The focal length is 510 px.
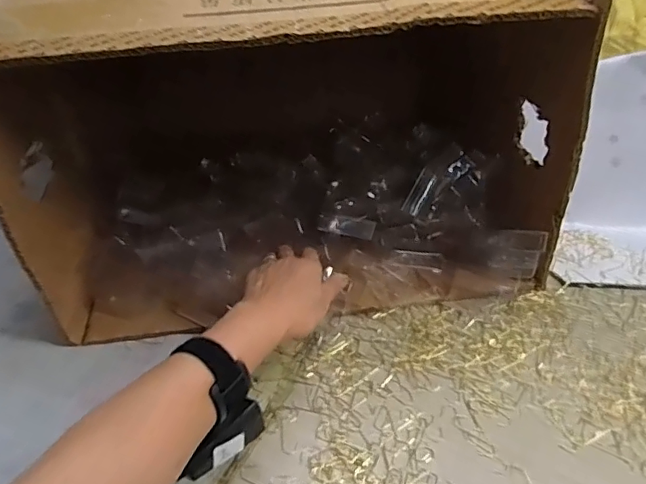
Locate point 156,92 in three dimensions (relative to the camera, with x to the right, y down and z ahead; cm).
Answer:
(-22.9, -20.7, 68.7)

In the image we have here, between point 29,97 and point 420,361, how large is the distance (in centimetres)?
47.9

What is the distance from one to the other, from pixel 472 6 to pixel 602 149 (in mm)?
371

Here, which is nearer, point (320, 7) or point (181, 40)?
point (181, 40)

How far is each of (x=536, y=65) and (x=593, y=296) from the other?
0.268m

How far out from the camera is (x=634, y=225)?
672 mm

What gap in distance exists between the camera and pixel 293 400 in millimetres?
508

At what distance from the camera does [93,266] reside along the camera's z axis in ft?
2.061

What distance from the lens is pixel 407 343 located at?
0.548 m

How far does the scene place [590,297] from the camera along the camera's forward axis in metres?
0.592

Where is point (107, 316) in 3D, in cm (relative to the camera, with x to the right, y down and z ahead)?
(-24.0, 8.0, 58.7)

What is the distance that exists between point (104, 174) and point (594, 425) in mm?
607

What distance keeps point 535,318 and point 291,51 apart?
0.541 metres

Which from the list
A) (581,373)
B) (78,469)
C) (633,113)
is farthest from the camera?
(633,113)

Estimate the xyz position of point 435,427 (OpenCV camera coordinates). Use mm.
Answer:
(99, 161, 477)

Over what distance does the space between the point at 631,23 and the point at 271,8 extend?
3.929 feet

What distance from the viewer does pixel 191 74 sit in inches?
28.22

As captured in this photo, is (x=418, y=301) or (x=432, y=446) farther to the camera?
(x=418, y=301)

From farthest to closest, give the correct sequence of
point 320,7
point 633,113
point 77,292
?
point 633,113, point 77,292, point 320,7

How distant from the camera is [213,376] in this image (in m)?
0.375

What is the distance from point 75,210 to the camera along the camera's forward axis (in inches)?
23.57

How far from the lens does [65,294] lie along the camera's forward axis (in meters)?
0.553

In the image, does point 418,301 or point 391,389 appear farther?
point 418,301
